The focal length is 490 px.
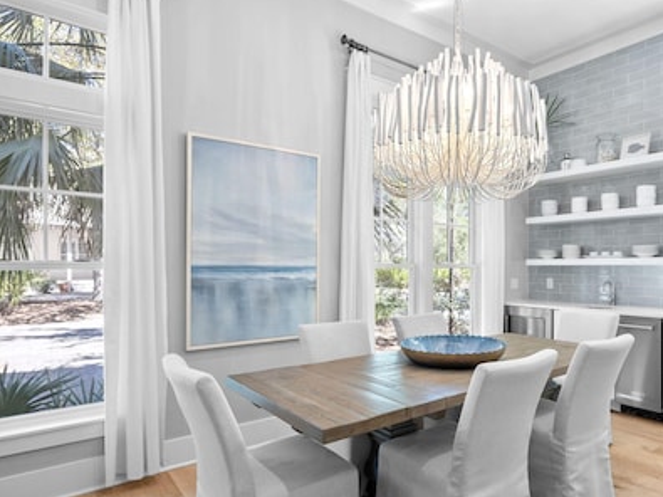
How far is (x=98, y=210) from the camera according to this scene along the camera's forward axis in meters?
3.03

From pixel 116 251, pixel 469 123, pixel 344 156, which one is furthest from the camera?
pixel 344 156

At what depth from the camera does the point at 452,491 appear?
165 centimetres

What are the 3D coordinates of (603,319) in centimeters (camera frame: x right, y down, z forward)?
(179, 47, 296)

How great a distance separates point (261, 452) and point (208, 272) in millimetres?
1439

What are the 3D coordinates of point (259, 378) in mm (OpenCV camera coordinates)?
(-308, 583, 2221)

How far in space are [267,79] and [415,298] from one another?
2.13 meters

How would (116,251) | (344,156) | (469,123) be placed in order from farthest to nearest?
(344,156) > (116,251) > (469,123)

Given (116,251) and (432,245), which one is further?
(432,245)

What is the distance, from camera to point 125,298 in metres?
2.81

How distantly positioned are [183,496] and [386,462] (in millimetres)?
1306

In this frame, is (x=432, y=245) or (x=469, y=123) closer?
(x=469, y=123)

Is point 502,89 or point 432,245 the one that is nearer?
point 502,89

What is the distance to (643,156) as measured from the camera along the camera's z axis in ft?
12.2

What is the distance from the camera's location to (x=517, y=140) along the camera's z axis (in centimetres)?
236

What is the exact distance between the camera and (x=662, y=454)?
2.84 metres

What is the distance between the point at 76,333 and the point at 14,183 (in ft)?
2.81

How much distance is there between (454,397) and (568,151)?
12.4 feet

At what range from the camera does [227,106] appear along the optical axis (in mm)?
3313

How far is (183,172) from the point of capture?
3.15 meters

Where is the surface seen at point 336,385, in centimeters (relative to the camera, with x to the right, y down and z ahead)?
(3, 59, 208)

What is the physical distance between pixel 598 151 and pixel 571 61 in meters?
1.03

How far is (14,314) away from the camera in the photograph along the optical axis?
9.27ft
